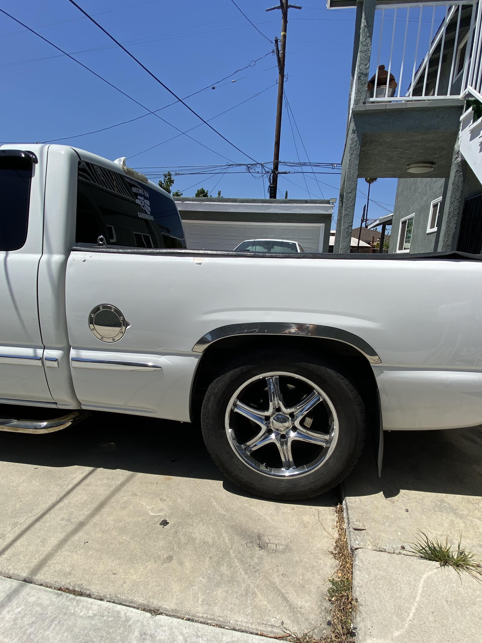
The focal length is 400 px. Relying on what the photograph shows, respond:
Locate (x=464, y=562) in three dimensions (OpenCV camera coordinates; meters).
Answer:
(1.00, 1.08, 1.72)

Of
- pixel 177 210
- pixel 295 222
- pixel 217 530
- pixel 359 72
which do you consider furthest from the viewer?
pixel 295 222

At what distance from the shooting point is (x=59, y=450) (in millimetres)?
2946

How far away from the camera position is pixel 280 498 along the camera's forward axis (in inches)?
89.0

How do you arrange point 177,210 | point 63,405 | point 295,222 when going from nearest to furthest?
point 63,405
point 177,210
point 295,222

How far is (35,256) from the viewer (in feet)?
7.81

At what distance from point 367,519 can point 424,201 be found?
30.2ft

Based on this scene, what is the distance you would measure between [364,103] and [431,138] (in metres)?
1.11

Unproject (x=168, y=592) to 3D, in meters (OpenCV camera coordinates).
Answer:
(-0.31, 1.15, 1.68)

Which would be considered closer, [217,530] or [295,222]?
[217,530]

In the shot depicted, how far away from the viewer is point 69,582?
175 cm

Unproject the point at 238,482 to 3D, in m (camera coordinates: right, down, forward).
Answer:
(-0.01, 0.93, 2.29)

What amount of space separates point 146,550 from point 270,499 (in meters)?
0.74

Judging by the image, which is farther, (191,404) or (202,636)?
(191,404)

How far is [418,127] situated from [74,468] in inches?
233

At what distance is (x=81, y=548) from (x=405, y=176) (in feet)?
27.7

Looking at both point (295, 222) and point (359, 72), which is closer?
point (359, 72)

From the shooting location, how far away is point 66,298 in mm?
2313

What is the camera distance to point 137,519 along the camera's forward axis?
7.05ft

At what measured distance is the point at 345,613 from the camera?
1528 mm

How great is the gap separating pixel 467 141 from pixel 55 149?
4873 mm

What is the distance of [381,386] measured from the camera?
79.3 inches

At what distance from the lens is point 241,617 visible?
5.06 feet
